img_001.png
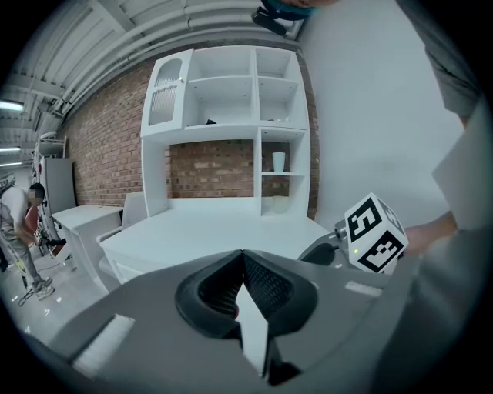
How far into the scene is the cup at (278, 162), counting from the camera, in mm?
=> About 675 mm.
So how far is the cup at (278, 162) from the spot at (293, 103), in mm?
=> About 437 mm.
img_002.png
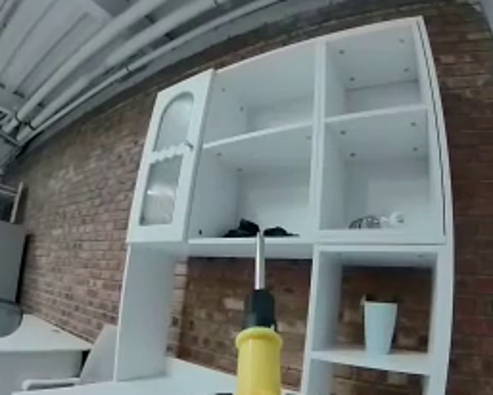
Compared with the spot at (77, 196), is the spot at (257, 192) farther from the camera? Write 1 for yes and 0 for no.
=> 0
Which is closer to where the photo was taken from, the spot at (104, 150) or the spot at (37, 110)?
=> The spot at (104, 150).
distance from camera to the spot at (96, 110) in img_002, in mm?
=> About 2327 mm.
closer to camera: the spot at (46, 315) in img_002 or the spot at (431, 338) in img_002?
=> The spot at (431, 338) in img_002.
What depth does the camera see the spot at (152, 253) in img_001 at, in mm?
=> About 309 mm.
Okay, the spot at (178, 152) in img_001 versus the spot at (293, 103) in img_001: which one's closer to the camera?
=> The spot at (293, 103) in img_001.
